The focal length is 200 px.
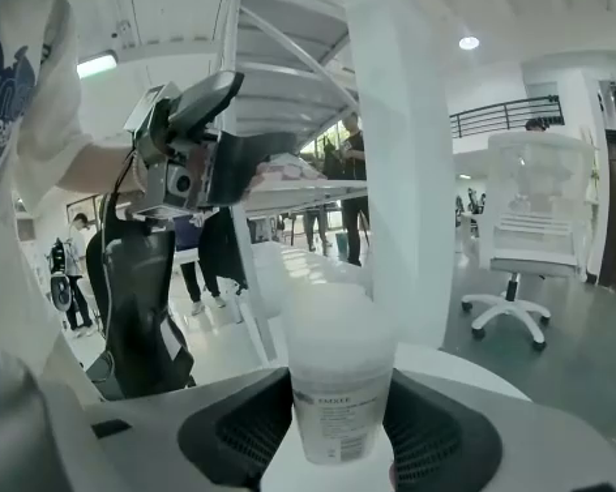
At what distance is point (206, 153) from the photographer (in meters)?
0.222

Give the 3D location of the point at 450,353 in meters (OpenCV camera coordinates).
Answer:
(0.620, 0.460, 0.648)

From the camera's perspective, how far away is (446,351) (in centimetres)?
66.4

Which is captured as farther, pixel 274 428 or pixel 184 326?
pixel 184 326

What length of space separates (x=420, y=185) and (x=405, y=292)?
1.138 ft

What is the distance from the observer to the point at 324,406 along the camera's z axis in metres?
0.071

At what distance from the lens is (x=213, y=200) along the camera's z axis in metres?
0.236

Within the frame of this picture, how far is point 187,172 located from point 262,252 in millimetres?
1646

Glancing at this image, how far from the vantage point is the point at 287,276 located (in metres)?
1.044

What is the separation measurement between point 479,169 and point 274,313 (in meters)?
6.352

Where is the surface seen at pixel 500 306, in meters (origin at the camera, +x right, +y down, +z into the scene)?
(0.964, 0.278, 0.688)

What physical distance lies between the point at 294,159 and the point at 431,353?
3.347ft

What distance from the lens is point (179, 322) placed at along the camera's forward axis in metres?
2.045

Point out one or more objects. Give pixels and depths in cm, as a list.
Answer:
- cotton swab container (336, 383): 6.8 cm

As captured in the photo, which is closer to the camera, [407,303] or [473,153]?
[407,303]

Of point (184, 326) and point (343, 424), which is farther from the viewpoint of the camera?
point (184, 326)

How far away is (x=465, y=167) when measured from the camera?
444.4 centimetres

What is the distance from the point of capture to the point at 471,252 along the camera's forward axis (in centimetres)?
77.7
